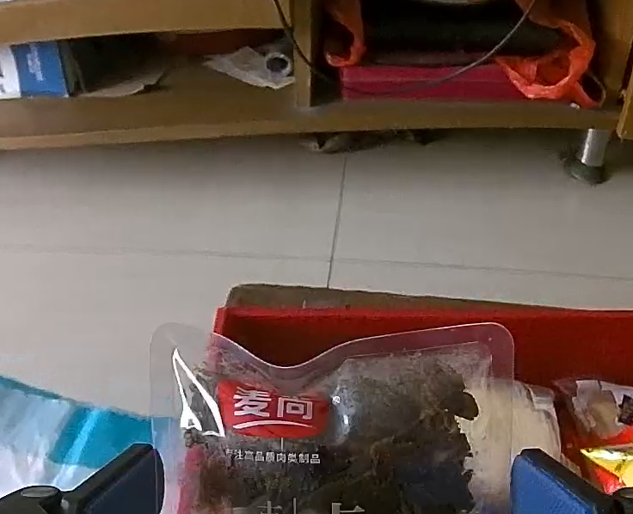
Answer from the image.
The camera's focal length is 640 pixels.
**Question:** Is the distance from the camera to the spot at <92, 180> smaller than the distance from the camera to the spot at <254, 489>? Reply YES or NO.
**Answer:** NO

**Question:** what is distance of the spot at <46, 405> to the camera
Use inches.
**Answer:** 13.3

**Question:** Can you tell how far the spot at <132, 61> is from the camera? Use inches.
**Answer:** 36.5

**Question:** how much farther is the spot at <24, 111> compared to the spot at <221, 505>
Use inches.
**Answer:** 29.0

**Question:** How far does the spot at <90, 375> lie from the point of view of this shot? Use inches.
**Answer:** 26.5

